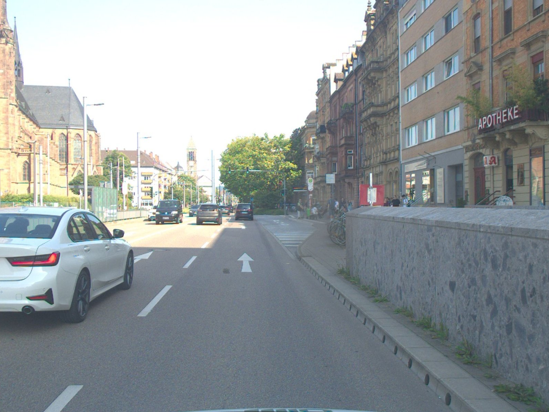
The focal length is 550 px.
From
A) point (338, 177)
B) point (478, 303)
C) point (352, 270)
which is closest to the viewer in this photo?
point (478, 303)

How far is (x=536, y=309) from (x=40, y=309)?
475 cm

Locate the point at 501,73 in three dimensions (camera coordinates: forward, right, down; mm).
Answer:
(24638, 9970, -5536)

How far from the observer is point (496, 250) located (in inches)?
194

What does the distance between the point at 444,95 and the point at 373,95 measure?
62.4 ft

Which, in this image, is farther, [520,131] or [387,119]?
[387,119]

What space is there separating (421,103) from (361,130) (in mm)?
21419

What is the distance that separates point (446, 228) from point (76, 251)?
14.9 feet

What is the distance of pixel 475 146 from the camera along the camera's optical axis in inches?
1237

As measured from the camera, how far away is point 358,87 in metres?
62.7

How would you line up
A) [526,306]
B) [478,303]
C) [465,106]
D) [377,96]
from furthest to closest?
[377,96] → [465,106] → [478,303] → [526,306]

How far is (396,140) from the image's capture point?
4889cm

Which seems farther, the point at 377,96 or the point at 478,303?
the point at 377,96

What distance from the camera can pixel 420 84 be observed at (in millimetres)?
41389

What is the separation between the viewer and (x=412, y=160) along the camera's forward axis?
43721mm

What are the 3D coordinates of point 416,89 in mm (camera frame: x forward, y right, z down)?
(42264, 10755, -8381)

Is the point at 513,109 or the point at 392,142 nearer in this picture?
the point at 513,109

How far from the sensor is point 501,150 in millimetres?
28699

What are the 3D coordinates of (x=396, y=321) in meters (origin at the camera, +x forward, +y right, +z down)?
(6.89, 1.50, 1.36)

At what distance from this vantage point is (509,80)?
2481 cm

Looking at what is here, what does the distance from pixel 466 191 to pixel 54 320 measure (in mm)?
30597

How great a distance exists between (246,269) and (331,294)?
13.4 ft

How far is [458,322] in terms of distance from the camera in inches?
229
